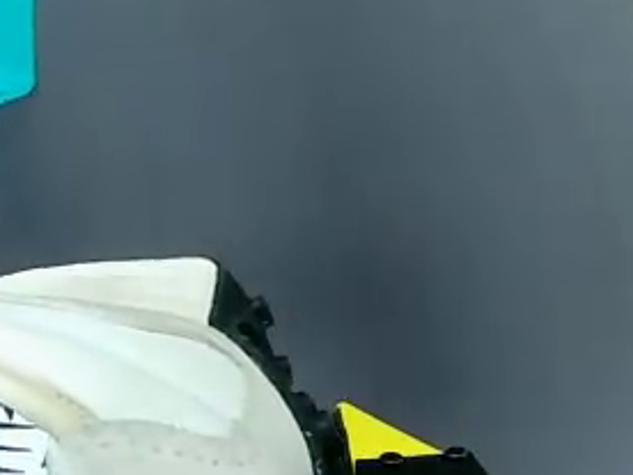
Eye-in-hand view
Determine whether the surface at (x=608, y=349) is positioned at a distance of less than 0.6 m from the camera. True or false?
true

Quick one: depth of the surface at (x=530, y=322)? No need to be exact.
0.41 m

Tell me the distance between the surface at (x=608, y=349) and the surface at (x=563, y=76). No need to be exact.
0.28 m

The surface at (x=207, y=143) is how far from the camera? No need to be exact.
0.42 m

